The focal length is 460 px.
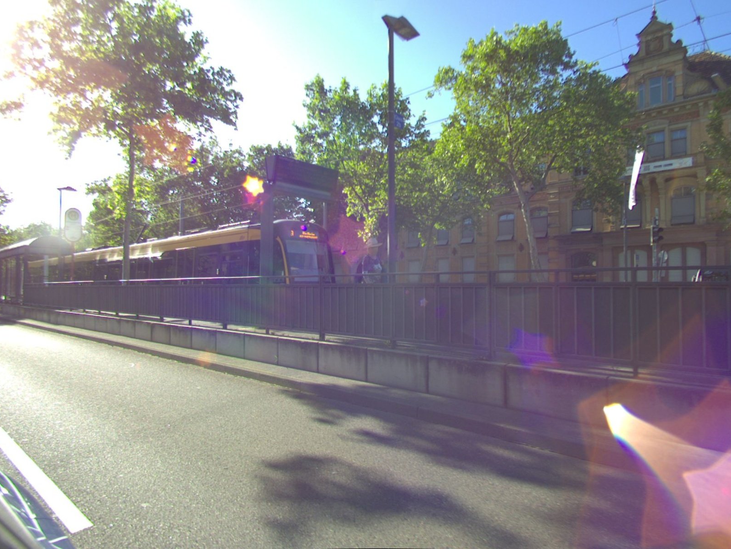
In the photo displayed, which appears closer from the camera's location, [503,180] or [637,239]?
[503,180]

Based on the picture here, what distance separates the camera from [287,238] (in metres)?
15.0

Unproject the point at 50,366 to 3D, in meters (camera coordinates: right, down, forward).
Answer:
(-6.17, 1.74, 9.20)

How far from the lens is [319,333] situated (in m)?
6.89

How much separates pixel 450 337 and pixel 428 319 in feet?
1.29

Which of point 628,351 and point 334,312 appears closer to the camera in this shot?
point 628,351

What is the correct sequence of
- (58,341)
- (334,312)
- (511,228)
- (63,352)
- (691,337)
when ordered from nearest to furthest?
(691,337) → (334,312) → (63,352) → (58,341) → (511,228)

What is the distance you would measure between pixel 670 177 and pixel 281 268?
2991 centimetres

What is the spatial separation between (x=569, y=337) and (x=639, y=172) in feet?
111

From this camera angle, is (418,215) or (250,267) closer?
(250,267)

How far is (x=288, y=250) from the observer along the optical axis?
1500 cm

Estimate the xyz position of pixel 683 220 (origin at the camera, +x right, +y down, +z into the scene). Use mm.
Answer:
(22358, -3669, 31247)

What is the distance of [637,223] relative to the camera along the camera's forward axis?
3328 centimetres

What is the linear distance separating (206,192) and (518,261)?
1375 inches

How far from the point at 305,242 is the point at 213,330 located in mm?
6616

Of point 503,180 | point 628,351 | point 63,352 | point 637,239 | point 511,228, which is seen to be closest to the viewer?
point 628,351

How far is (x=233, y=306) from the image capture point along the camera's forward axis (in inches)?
338

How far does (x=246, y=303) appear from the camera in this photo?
27.2ft

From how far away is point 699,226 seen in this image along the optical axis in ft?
99.6

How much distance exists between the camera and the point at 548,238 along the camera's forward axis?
131 feet

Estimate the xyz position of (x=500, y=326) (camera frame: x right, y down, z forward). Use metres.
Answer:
(1.46, 0.55, 4.86)

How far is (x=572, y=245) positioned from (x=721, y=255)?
9.79 meters

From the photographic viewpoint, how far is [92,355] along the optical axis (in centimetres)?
1051
